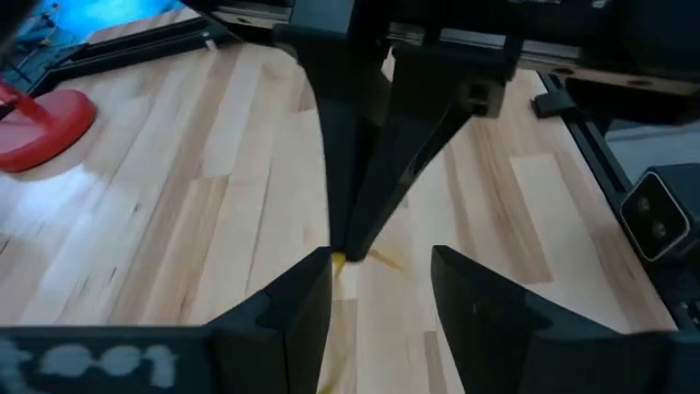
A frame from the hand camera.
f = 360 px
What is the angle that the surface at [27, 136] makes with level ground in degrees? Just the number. 4
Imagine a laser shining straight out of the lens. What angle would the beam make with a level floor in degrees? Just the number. 49
